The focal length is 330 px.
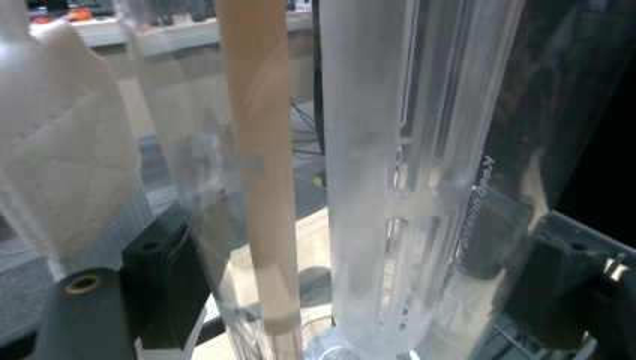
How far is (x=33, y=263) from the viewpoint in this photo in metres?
1.200

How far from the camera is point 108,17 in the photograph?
122.8 centimetres

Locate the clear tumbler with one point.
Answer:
[390, 186]

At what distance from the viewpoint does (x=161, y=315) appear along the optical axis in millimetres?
68

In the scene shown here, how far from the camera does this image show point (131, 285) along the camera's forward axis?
67 mm

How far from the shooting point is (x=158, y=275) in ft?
0.215
